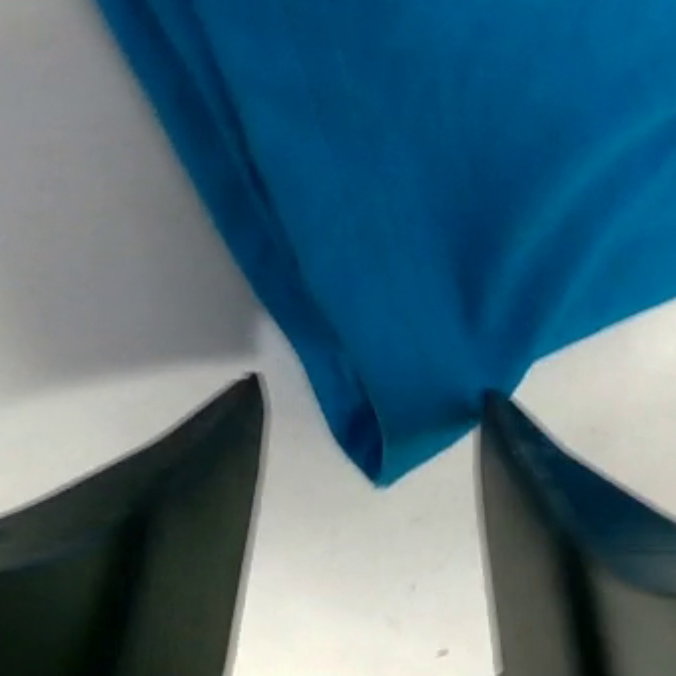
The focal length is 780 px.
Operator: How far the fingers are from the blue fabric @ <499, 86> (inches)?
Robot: 2.5 inches
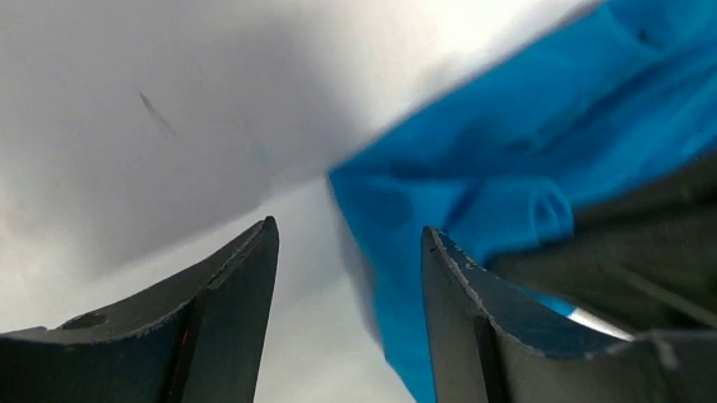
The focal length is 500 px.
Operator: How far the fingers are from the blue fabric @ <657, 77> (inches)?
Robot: 6.8 inches
